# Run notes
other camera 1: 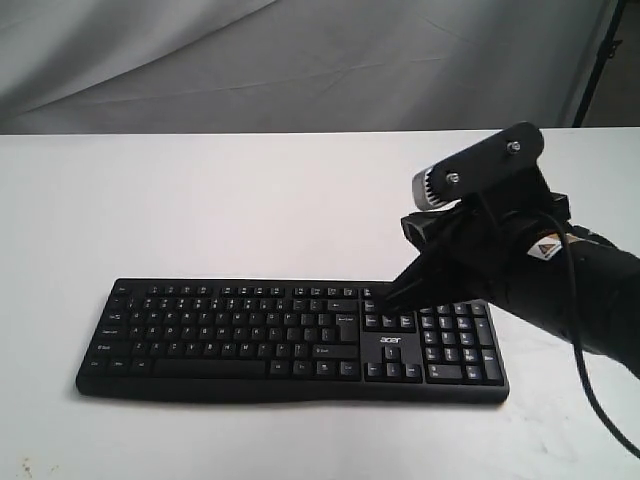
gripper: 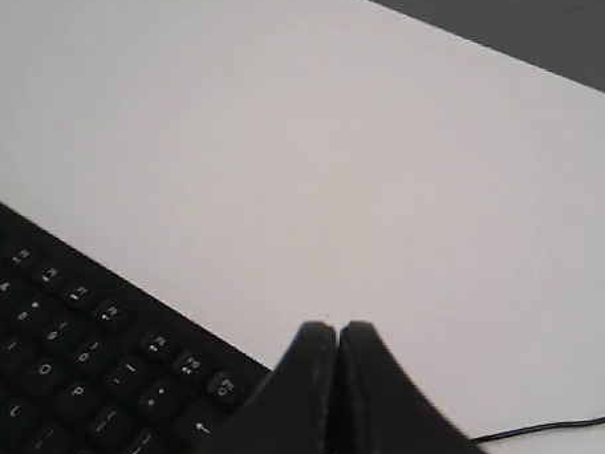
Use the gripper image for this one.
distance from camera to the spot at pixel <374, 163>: 17 in
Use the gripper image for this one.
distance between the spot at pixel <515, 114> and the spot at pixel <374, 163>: 5 in
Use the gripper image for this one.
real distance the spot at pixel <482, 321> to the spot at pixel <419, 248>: 2 in
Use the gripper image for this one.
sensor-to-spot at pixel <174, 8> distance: 21 in
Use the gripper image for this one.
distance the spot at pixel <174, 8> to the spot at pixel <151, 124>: 6 in
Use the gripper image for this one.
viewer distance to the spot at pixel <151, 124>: 17 in
